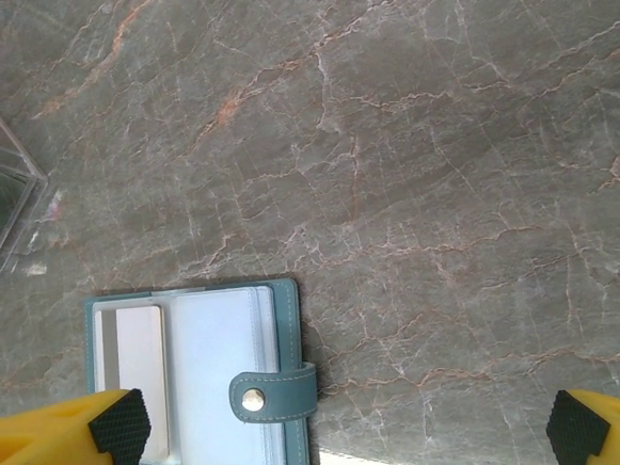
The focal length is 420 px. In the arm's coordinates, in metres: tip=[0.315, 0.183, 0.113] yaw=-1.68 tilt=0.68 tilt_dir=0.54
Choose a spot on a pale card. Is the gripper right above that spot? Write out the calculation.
Pale card: pixel (138, 372)
Where the gripper would land: (444, 347)
Offset right in the image: about -0.175 m
Offset up in the image: about -0.025 m
Image right, in the arm's axes = (cos(yaw), sin(yaw)) = (cos(-1.68), sin(-1.68)) = (-0.109, -0.994)
Image up, in the arm's axes = (-sin(yaw), cos(yaw)) = (0.994, -0.109)
Move = offset right * image right + offset up * image up = -0.175 * (-0.109, -0.994) + (-0.025) * (0.994, -0.109) = (-0.006, 0.177) m
New position = tip + move = (0.315, 0.183) + (-0.006, 0.177) = (0.309, 0.360) m
Length of the move = sqrt((-0.006)^2 + 0.177^2) = 0.177 m
Lined up (within 0.02 m)? 0.177 >= 0.02, so no
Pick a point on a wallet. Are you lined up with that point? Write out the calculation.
Wallet: pixel (213, 362)
Where the gripper would land: (444, 347)
Offset right in the image: about -0.118 m
Offset up in the image: about -0.014 m
Image right, in the arm's axes = (cos(yaw), sin(yaw)) = (cos(-1.68), sin(-1.68)) = (-0.109, -0.994)
Image up, in the arm's axes = (-sin(yaw), cos(yaw)) = (0.994, -0.109)
Move = offset right * image right + offset up * image up = -0.118 * (-0.109, -0.994) + (-0.014) * (0.994, -0.109) = (-0.001, 0.119) m
New position = tip + move = (0.315, 0.183) + (-0.001, 0.119) = (0.314, 0.302) m
Length of the move = sqrt((-0.001)^2 + 0.119^2) = 0.119 m
Lined up (within 0.02 m)? 0.119 >= 0.02, so no
